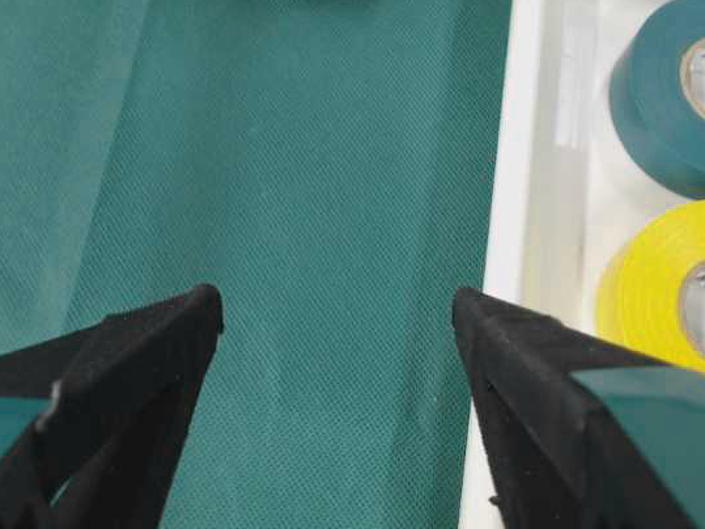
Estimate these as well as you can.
Which is farther from the spot the photo was taken from, the point at (602, 436) or the teal tape at (655, 110)?

the teal tape at (655, 110)

Report the depth value at the yellow tape at (646, 295). Round it.

10 in

What is the depth value of the point at (202, 160)? Round it.

11 in

Distance from the white case at (518, 149) to the point at (428, 301)? Round it.

2 in

Need to know how much deeper the point at (207, 121) is than the white case at (518, 149). Round it.

2 in

